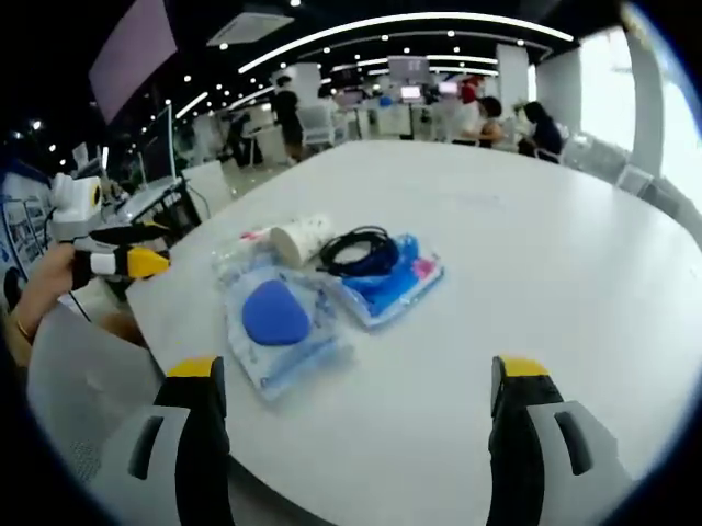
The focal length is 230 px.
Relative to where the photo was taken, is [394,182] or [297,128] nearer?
[394,182]

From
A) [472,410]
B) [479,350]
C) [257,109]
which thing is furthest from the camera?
[257,109]

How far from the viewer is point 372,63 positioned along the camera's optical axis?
12.529 ft

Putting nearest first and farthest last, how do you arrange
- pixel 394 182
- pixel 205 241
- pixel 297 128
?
1. pixel 205 241
2. pixel 394 182
3. pixel 297 128

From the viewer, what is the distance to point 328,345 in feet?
0.682

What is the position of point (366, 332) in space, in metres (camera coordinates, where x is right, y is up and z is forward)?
(0.012, -0.079, 0.241)

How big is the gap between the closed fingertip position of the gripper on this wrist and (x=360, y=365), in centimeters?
9.6

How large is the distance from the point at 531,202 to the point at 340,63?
17.924 feet

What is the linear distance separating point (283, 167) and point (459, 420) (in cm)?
420.0

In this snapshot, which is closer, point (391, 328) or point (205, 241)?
point (391, 328)

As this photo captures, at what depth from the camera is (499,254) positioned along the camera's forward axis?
30.5 cm

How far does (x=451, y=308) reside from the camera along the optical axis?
0.813 ft

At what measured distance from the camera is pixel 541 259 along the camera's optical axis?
282 mm

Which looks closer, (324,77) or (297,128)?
(297,128)

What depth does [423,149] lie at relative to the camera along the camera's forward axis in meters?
0.848

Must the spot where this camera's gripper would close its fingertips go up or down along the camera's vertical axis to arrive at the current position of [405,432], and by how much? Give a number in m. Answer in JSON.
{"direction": "down", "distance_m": 0.090}

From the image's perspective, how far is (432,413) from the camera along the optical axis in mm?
160

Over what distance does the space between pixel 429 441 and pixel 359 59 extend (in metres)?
5.848

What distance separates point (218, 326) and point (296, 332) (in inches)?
4.91

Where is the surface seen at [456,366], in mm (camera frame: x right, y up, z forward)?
(97, -104, 192)

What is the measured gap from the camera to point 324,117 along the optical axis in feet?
8.358

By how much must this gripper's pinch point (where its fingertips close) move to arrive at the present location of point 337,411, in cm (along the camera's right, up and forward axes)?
(-2.8, -8.1, 4.7)

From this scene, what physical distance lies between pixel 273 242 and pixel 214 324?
0.494 ft

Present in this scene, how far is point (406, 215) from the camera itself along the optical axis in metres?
0.425

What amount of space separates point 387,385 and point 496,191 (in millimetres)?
511

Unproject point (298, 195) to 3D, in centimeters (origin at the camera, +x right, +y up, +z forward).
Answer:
(-14.9, 16.5, 58.1)

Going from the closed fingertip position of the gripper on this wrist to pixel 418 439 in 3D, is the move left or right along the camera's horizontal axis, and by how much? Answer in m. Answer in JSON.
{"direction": "right", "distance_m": 0.040}
